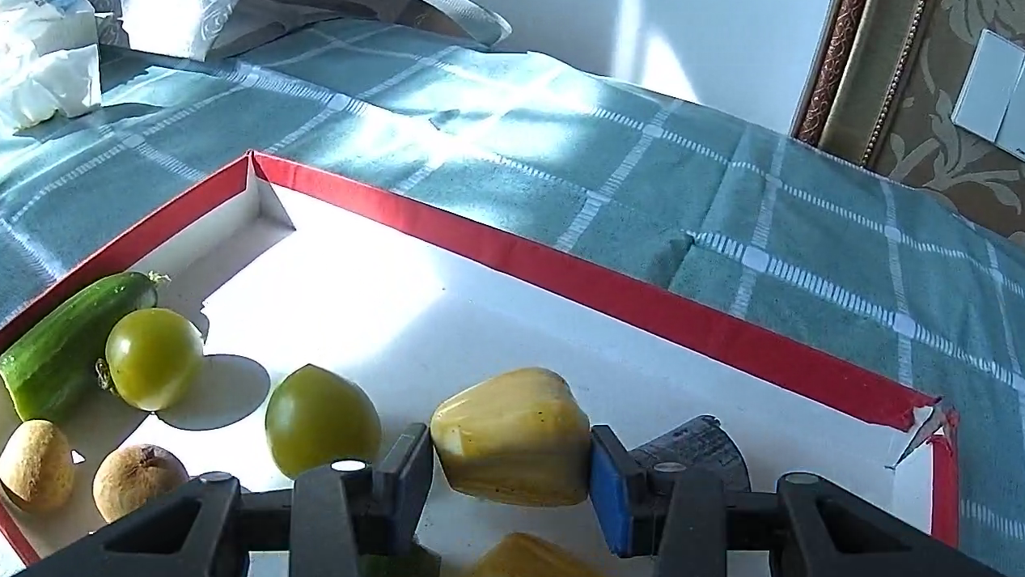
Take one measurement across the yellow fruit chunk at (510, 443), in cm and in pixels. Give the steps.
Physical size ≈ 3.0 cm
Endpoints: (510, 371), (510, 504)
Size in pixels = 504 − 371 = 133 px
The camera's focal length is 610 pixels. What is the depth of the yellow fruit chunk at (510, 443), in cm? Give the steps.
Depth = focal length × physical size ÷ size in pixels = 610 × 3.0 ÷ 133 = 13.8 cm
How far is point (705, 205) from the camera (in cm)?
33.0
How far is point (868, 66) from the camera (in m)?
0.404
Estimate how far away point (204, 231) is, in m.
0.248
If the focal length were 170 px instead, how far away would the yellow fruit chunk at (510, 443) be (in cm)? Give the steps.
Depth = focal length × physical size ÷ size in pixels = 170 × 3.0 ÷ 133 = 3.8 cm
